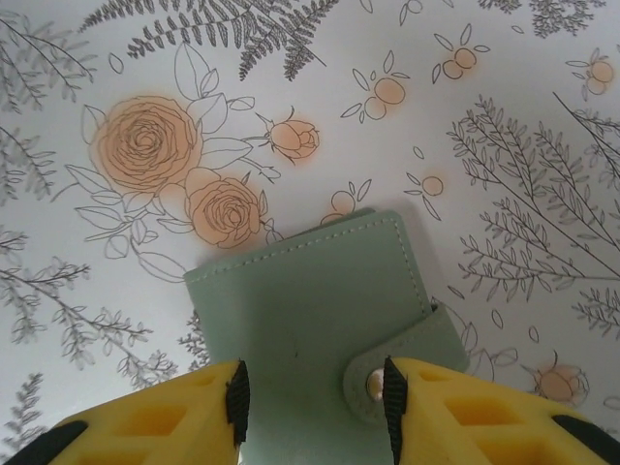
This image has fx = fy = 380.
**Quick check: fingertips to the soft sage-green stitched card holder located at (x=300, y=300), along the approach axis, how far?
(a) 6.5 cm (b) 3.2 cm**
b

